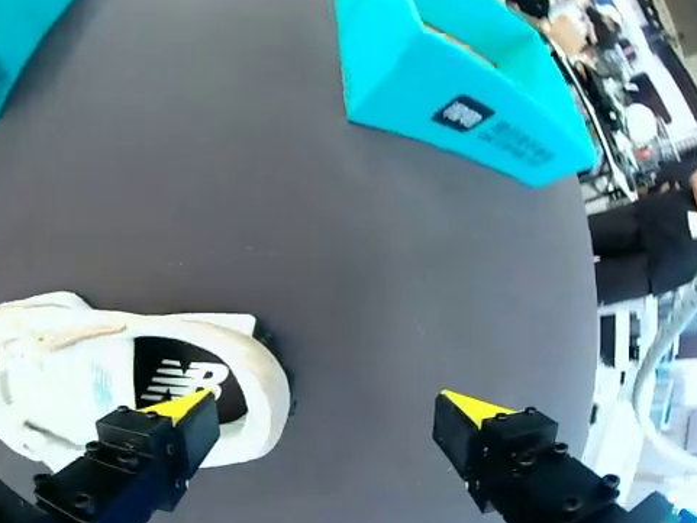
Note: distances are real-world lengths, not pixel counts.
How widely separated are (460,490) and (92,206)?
507 mm

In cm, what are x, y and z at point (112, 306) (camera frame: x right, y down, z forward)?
(-18.0, 3.1, 18.0)

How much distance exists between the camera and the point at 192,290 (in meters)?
0.212

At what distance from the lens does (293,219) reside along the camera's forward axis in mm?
257

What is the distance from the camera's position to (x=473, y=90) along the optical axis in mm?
241

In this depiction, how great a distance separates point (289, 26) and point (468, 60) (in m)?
0.232

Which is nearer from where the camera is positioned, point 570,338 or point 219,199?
point 219,199

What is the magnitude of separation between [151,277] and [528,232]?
491 mm

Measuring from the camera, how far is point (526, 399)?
368 mm

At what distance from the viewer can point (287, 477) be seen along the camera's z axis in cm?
21.5

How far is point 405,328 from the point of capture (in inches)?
11.37

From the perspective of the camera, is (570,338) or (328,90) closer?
(328,90)

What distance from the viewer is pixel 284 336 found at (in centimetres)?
23.8

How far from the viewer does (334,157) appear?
0.286m

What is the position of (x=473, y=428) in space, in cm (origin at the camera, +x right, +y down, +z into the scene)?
(4.0, 5.1, 7.9)

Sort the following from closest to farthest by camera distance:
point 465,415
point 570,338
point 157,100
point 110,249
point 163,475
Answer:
point 163,475 → point 465,415 → point 110,249 → point 157,100 → point 570,338

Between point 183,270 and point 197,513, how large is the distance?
8.51 inches

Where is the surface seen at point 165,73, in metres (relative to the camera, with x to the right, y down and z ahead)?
(-0.177, -0.195, 0.222)

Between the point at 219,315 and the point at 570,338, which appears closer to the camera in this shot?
the point at 219,315

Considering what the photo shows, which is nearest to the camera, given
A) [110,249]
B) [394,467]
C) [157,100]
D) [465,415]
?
[465,415]

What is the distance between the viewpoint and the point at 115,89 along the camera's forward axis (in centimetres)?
19.7

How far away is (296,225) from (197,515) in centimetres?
27.8

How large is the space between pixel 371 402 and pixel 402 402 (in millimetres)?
36
